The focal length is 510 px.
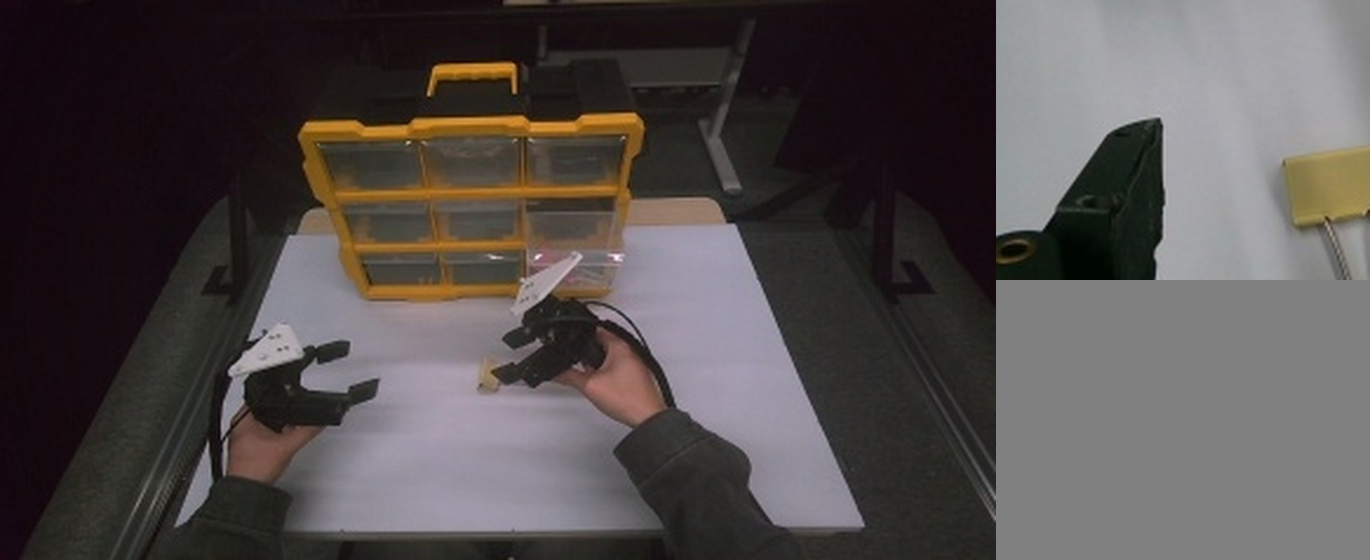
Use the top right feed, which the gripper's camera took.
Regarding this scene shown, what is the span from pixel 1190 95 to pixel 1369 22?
0.297ft

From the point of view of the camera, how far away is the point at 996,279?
6.4cm

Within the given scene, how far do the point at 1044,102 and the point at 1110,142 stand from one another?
0.511 ft

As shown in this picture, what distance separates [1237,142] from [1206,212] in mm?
33

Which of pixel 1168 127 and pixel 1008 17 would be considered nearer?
pixel 1168 127

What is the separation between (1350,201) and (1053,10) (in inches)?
6.74

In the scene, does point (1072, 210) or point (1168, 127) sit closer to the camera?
point (1072, 210)

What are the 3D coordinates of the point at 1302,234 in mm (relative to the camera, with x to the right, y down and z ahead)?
(47, 36, 196)

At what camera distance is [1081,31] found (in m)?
0.254

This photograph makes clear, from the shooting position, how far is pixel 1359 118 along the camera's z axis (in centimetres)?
21.2

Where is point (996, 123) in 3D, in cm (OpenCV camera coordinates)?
(-8.3, -0.8, 23.8)

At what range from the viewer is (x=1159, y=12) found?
0.252 meters

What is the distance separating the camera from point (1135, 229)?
0.266 ft

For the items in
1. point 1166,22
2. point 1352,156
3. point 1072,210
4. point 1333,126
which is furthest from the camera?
point 1166,22

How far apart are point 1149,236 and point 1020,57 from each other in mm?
188

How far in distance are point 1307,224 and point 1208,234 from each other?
0.039 m

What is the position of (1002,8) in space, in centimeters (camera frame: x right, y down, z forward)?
(-9.1, -6.7, 26.6)

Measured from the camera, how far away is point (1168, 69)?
23.7 cm

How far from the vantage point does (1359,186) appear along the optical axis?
0.188m

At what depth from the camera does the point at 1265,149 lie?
21.3 centimetres

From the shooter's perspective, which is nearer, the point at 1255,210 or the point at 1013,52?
the point at 1255,210

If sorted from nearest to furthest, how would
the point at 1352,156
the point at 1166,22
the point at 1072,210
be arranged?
the point at 1072,210, the point at 1352,156, the point at 1166,22

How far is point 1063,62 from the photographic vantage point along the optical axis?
0.248m
